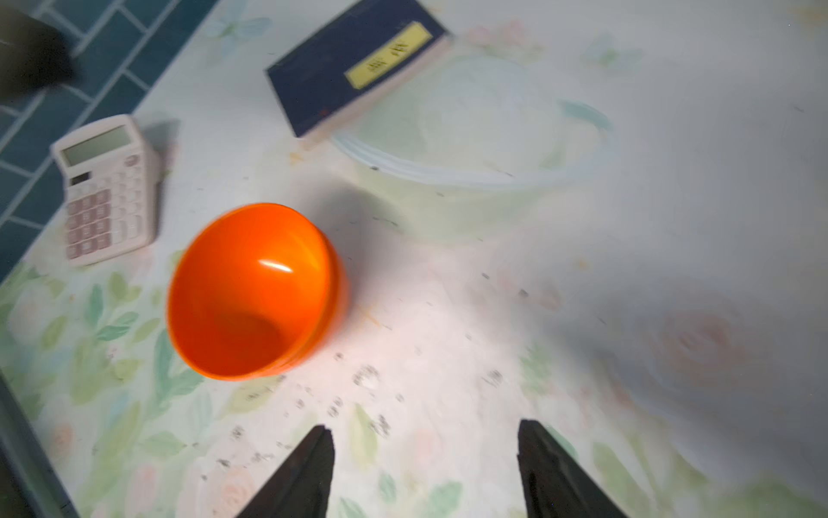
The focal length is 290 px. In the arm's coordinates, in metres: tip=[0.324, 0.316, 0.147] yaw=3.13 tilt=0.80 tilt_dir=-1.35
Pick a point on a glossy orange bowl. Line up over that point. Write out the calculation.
Glossy orange bowl: at (257, 299)
Spot straight below the gripper: (462, 395)
Error right in the picture ≈ -0.164 m
Error up in the picture ≈ 0.066 m
Picture right, in the arm's axes = (cos(yaw), sin(yaw)) = (cos(3.13), sin(3.13)) = (-1.000, 0.012)
Picture up, in the arm's axes = (-sin(yaw), cos(yaw)) = (-0.012, -1.000)
Move = error right × picture right + error up × picture up = -0.164 × (-1.000, 0.012) + 0.066 × (-0.012, -1.000) = (0.163, -0.068) m
New position = tip + move = (0.324, 0.316) + (0.163, -0.068) = (0.487, 0.248) m
Distance to move = √(0.163² + (-0.068)²) = 0.177 m
Lined up already (within 0.02 m)? 0.177 ≥ 0.02, so no
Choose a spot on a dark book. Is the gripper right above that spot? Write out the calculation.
Dark book: at (384, 38)
Spot straight below the gripper: (462, 395)
Error right in the picture ≈ -0.071 m
Error up in the picture ≈ 0.335 m
Picture right, in the arm's axes = (cos(yaw), sin(yaw)) = (cos(3.13), sin(3.13)) = (-1.000, 0.012)
Picture up, in the arm's axes = (-sin(yaw), cos(yaw)) = (-0.012, -1.000)
Move = error right × picture right + error up × picture up = -0.071 × (-1.000, 0.012) + 0.335 × (-0.012, -1.000) = (0.067, -0.336) m
New position = tip + move = (0.324, 0.316) + (0.067, -0.336) = (0.391, -0.020) m
Distance to move = √(0.067² + (-0.336)²) = 0.343 m
Lined up (within 0.02 m)? 0.343 ≥ 0.02, so no
